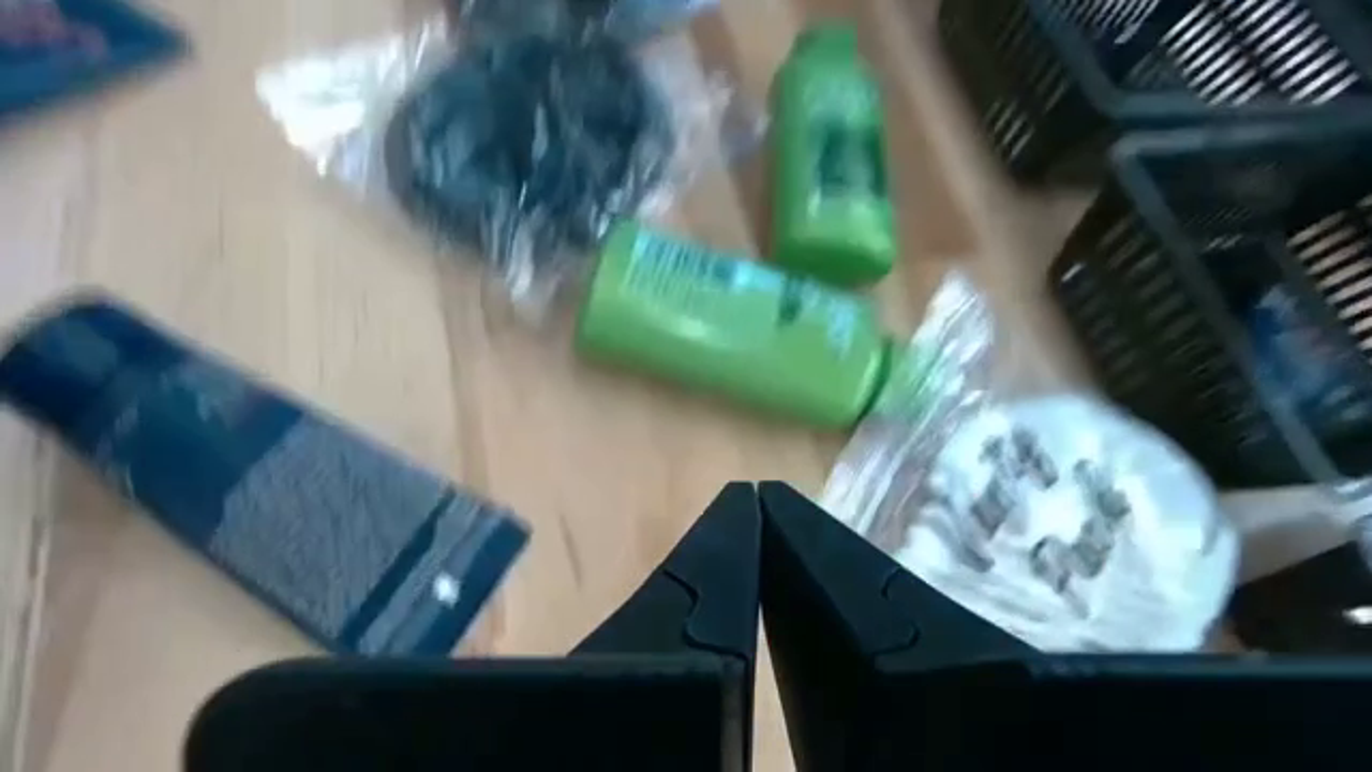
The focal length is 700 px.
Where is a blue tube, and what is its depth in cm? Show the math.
Pixel: (247, 492)
Edge pixels: (203, 557), (288, 398)
Size in the image = √((288 - 203)² + (557 - 398)²) = 180 px
Actual size ≈ 3.5 cm
Depth = focal length × actual size / size in the image = 700 × 3.5 / 180 = 13.6 cm
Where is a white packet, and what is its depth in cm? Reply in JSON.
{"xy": [1045, 515], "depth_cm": 17.9}
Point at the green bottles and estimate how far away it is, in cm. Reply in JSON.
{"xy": [740, 322], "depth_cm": 18.1}
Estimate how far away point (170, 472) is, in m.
0.14
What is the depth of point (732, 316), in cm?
18.1
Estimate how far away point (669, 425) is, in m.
0.19
